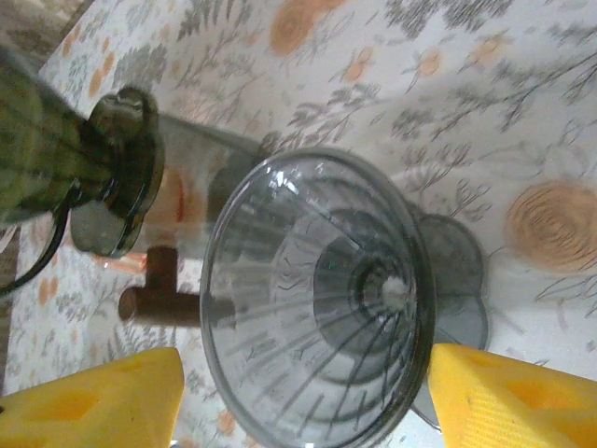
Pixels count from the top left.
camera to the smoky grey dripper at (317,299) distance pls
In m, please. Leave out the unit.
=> 0.169
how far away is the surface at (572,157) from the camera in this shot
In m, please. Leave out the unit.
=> 0.149
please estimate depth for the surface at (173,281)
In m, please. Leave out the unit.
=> 0.196
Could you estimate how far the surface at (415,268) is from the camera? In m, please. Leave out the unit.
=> 0.098
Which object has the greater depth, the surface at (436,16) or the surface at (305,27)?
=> surface at (305,27)
